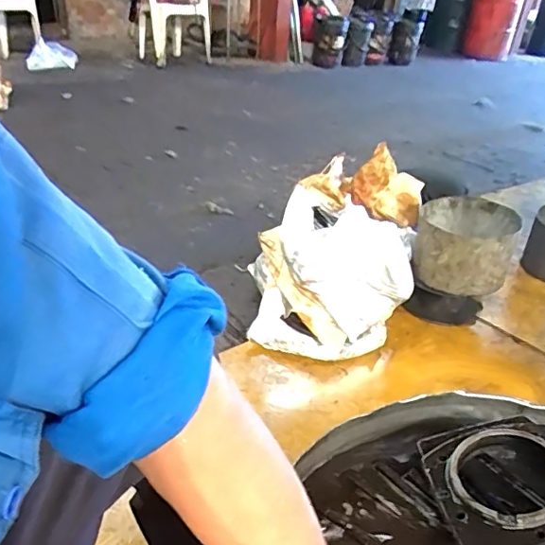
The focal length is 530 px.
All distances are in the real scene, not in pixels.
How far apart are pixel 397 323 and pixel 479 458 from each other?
101.1 cm

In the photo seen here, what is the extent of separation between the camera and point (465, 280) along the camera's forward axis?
1.498 meters

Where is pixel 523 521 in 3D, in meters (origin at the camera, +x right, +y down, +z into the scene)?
(0.252, 0.248, 0.492)

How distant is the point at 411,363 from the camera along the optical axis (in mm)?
1419

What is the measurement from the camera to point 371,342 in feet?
4.802

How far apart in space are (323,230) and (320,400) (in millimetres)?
513

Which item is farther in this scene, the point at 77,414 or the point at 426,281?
the point at 426,281

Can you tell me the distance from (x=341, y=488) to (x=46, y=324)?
447 mm

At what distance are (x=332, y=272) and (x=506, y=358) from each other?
1.763ft

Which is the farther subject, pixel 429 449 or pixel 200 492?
pixel 429 449

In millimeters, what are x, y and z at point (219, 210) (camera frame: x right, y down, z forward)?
(-205, -227, 2156)

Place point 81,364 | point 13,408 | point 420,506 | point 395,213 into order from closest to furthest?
point 81,364 < point 13,408 < point 420,506 < point 395,213

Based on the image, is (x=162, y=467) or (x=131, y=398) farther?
(x=162, y=467)

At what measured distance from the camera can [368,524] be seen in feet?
1.781

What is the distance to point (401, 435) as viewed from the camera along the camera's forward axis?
679mm

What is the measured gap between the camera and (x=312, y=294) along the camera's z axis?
148.8cm

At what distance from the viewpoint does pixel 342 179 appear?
179.0 centimetres

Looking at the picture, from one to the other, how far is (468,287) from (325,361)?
47.9cm

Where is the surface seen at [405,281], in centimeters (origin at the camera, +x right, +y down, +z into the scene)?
(38.6, 3.2, 155.4)

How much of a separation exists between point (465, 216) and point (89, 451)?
156.0 cm

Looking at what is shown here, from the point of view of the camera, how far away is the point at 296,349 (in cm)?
143.7

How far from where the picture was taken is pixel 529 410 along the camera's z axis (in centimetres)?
66.4

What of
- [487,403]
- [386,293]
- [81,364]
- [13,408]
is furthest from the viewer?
[386,293]
